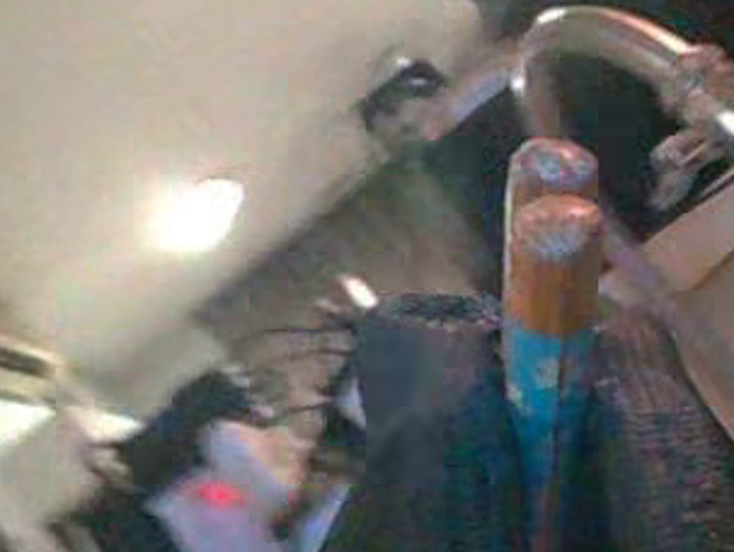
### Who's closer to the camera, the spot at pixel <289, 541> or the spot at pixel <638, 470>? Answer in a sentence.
Pretty sure it's the spot at pixel <638, 470>.

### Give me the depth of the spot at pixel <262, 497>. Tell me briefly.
Roughly 0.534 metres from the viewpoint.

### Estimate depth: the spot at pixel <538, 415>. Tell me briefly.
About 0.079 metres.

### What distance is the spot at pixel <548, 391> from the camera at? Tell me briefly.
0.078 metres from the camera.

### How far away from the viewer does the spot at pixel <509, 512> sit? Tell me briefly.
About 0.069 metres from the camera.

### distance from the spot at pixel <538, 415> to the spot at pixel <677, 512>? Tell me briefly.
Around 0.017 metres, point to point.

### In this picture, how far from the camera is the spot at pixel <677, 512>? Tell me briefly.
Estimated at 0.065 metres.

